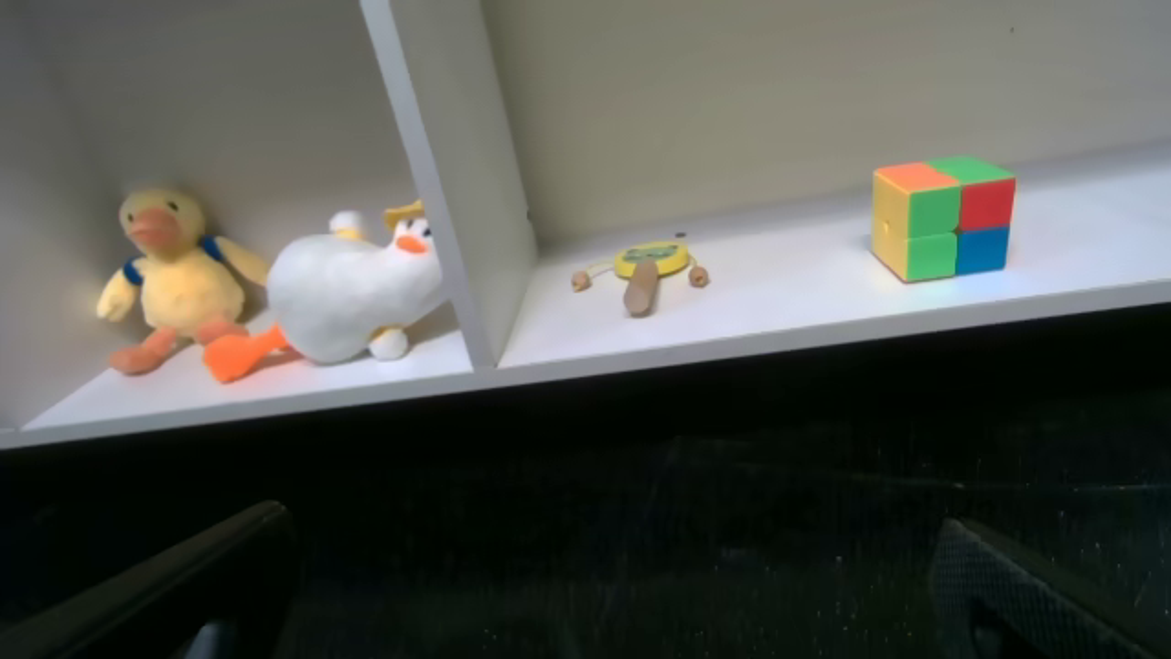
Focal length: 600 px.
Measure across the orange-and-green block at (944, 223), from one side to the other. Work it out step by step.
True size: about 6.6 cm
Opposite edges: (936, 159), (951, 275)
Apparent size = sqrt((951 - 936)^2 + (275 - 159)^2) = 117 px
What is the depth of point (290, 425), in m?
0.484
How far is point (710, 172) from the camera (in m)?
0.473
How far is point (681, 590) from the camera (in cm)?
28.4
